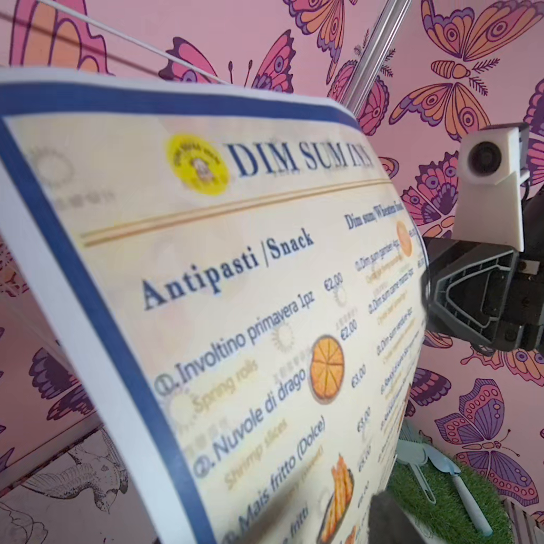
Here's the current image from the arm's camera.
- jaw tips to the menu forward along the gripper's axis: 0.6 in
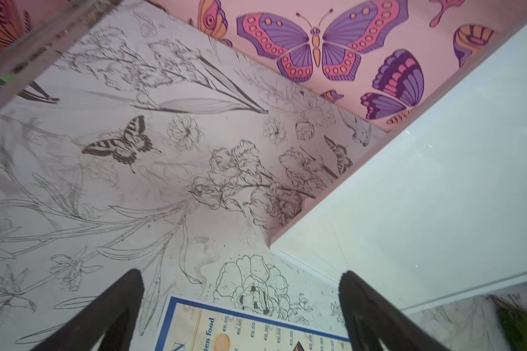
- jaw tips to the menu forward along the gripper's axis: 2.6 in
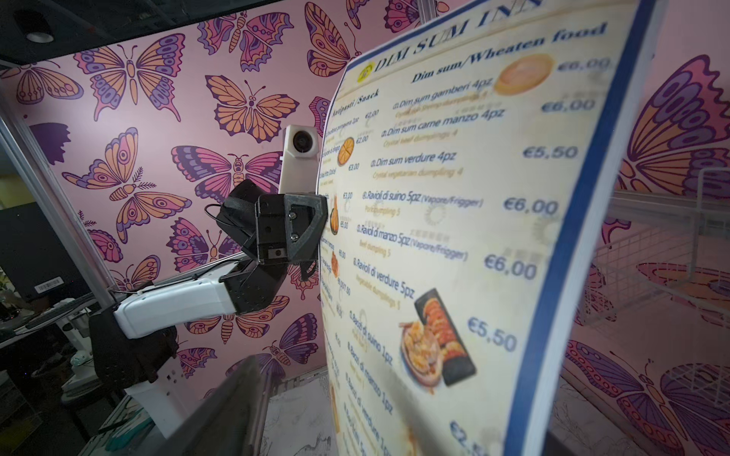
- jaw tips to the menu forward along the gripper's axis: 0.9 in
